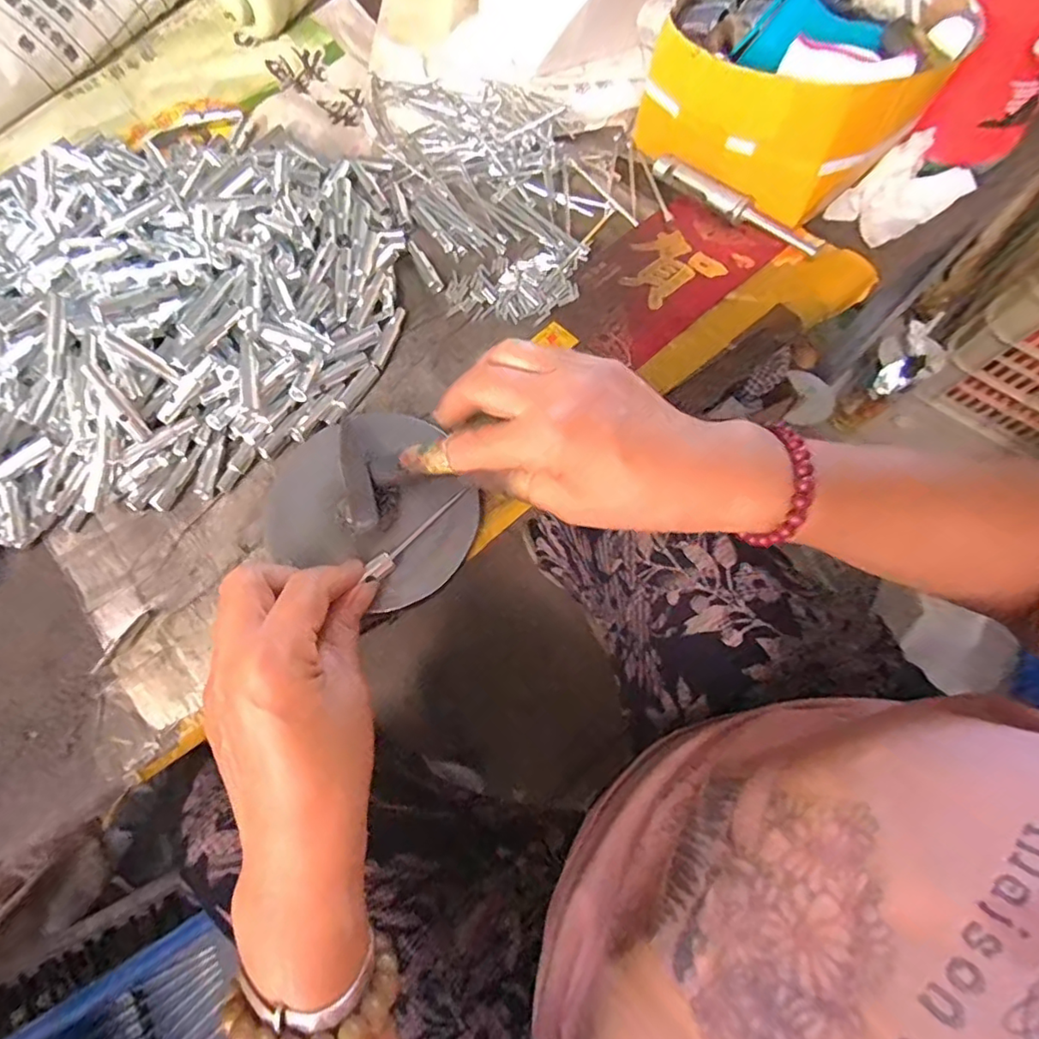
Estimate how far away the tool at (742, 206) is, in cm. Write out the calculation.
Edges: (653, 162), (818, 253)
Actual size across the line of sight ~ 13.7 cm
Size in the image = sqrt((818 - 653)**2 + (253 - 162)**2) = 188 px
Focal length ~ 580 px
Distance = focal length * actual size / size in the image = 580 * 13.7 / 188 = 42.3 cm
